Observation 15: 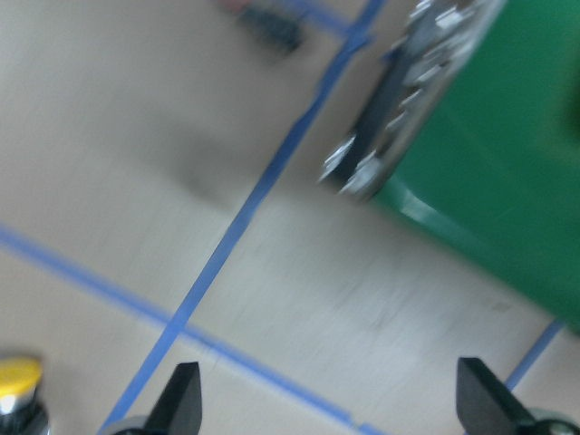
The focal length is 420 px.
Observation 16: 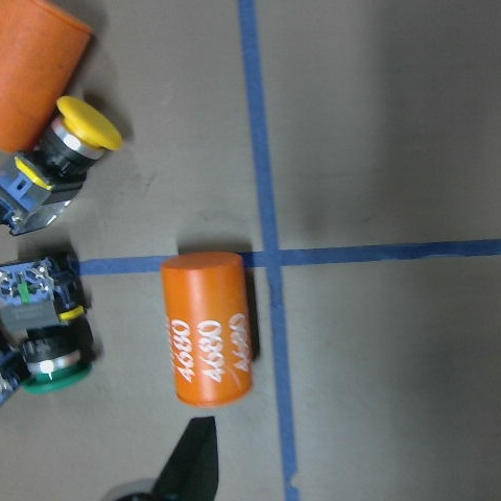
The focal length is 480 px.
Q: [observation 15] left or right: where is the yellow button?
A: left
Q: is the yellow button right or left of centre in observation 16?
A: left
